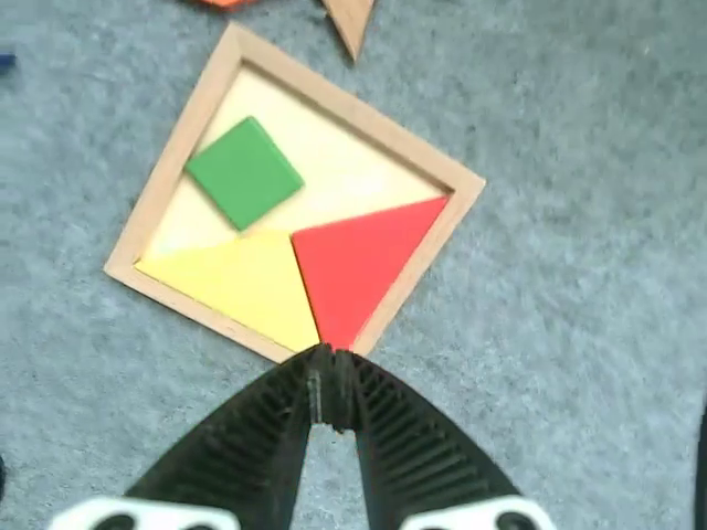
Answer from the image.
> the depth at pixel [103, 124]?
20.8 centimetres
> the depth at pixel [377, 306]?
22.3 centimetres
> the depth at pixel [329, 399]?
11.1 centimetres
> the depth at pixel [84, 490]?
25.8 centimetres
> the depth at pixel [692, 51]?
20.5 centimetres
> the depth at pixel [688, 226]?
22.6 centimetres
